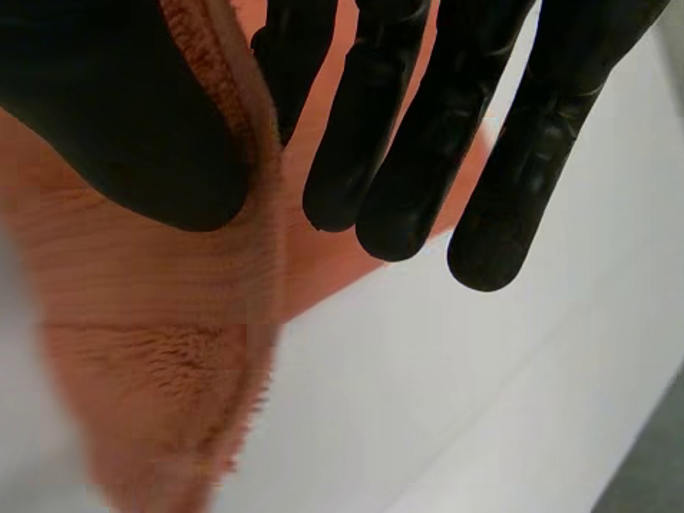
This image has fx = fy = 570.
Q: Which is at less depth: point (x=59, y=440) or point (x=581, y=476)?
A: point (x=59, y=440)
